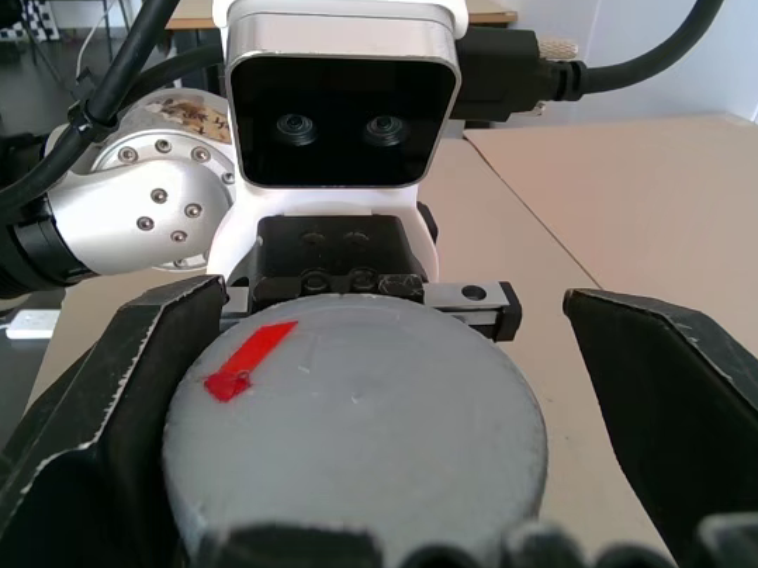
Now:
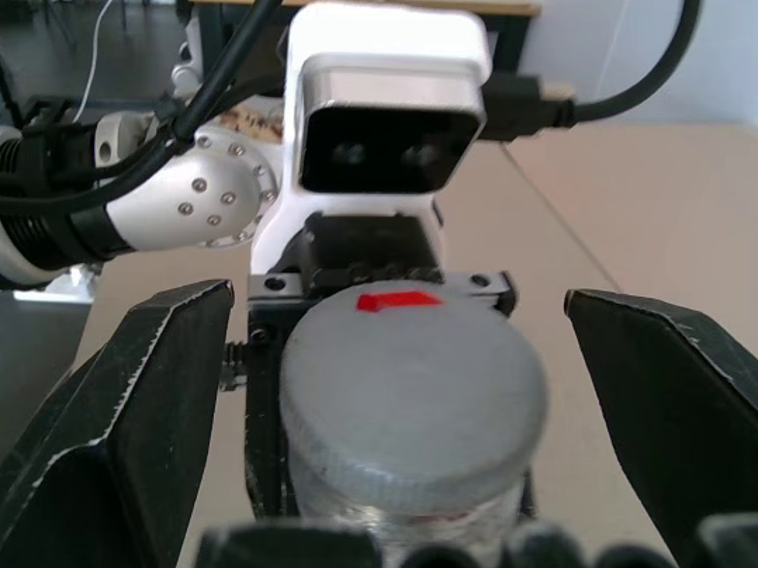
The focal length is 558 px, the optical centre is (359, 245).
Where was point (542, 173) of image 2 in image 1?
[522, 174]
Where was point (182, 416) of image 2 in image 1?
on the gripper
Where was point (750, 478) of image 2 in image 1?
on the gripper
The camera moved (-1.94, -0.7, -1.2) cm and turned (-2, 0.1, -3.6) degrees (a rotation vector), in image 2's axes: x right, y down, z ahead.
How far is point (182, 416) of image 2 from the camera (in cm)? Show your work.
In image 1: it moves with the camera, so can't triangulate
Depth by eye ≈ 7.5 cm
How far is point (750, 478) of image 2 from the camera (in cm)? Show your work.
In image 1: it moves with the camera, so can't triangulate
Depth by eye ≈ 6.1 cm
